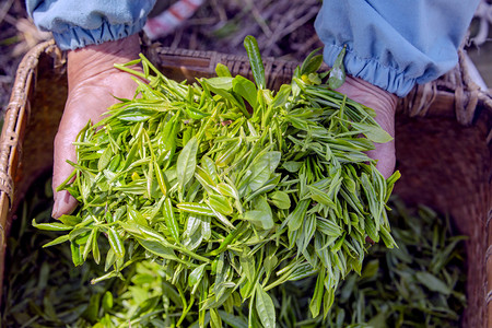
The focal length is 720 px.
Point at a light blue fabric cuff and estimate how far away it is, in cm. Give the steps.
Pixel: (95, 34)
Edges: (56, 42), (144, 23)
Span in the image = √((144 − 56)² + (42 − 23)²) = 90 px
Physical span ≈ 7.5 cm
Distance = focal length × physical span / span in the image = 720 × 7.5 / 90 = 60.0 cm
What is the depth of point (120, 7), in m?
0.569
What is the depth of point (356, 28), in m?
0.540
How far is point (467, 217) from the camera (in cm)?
67.1
